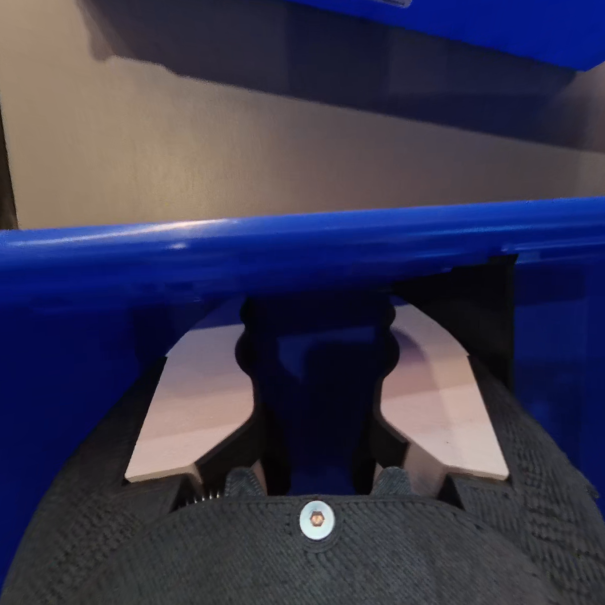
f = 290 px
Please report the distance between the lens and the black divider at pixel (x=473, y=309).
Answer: 10.1 cm
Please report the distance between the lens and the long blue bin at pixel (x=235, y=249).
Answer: 5.3 cm
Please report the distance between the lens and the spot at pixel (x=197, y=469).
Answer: 6.1 cm
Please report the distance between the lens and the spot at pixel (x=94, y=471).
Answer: 6.1 cm
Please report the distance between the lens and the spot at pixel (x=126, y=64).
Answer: 13.8 cm
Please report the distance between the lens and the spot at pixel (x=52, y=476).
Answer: 10.7 cm
